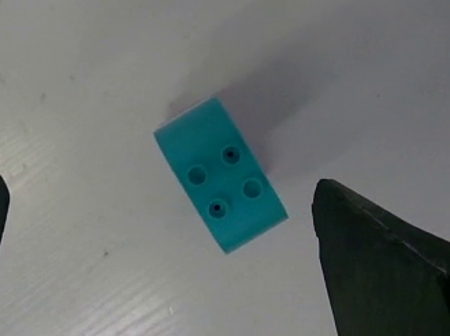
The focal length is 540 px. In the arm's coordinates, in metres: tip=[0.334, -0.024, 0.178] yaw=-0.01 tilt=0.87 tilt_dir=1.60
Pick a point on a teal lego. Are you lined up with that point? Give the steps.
Teal lego: pixel (207, 152)
Spot straight below the gripper: (174, 168)
Offset right in the image ≈ 0.014 m
Offset up in the image ≈ 0.006 m
Image right, in the arm's axes = (cos(yaw), sin(yaw)) = (cos(-0.01), sin(-0.01)) = (1.000, -0.010)
Image up, in the arm's axes = (-sin(yaw), cos(yaw)) = (0.010, 1.000)
Move = offset right × image right + offset up × image up = 0.014 × (1.000, -0.010) + 0.006 × (0.010, 1.000) = (0.014, 0.006) m
Goal = tip + move = (0.334, -0.024) + (0.014, 0.006) = (0.348, -0.018) m
Distance to move = √(0.014² + 0.006²) = 0.015 m
Lined up (within 0.02 m)? 0.015 < 0.02, so yes
